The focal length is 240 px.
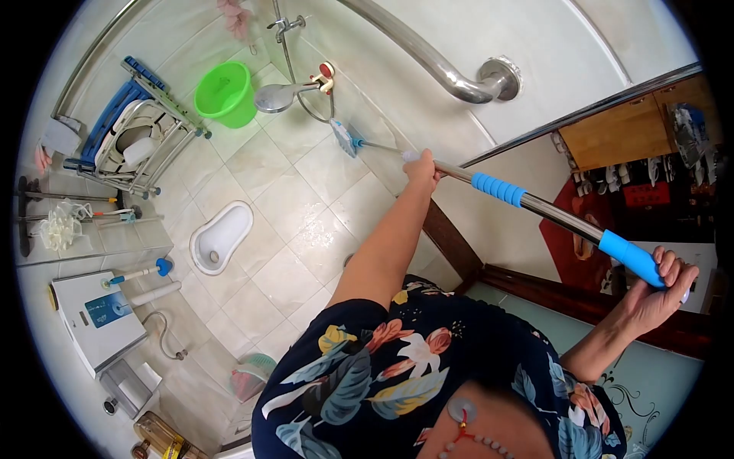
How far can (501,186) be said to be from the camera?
351 mm

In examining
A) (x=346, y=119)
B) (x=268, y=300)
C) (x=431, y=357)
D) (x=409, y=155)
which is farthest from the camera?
(x=268, y=300)

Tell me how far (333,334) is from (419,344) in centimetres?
7.3

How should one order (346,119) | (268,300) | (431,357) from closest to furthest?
(431,357)
(346,119)
(268,300)

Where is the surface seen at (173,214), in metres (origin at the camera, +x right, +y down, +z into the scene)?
(-1.274, -0.019, 1.105)

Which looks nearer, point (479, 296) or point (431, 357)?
point (431, 357)

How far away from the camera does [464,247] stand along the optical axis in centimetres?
130.5

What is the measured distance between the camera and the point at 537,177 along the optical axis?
1.855 metres

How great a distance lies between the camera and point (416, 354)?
166 millimetres

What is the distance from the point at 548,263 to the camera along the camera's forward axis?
1498mm

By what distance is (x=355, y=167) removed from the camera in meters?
1.265

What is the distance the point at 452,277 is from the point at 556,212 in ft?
3.641

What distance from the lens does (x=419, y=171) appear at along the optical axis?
1.580 ft

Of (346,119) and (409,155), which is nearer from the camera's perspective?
(409,155)

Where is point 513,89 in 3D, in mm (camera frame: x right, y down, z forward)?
(204, -187, 262)

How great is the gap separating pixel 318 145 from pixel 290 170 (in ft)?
0.697

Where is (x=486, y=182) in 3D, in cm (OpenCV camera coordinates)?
(19.9, -6.2, 37.8)

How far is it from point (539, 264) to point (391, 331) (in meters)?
1.825

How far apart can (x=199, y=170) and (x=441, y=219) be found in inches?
59.35

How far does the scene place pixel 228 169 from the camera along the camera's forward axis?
119.2 cm

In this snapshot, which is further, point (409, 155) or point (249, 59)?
point (249, 59)

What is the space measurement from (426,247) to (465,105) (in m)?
0.978

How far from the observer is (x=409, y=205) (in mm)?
401
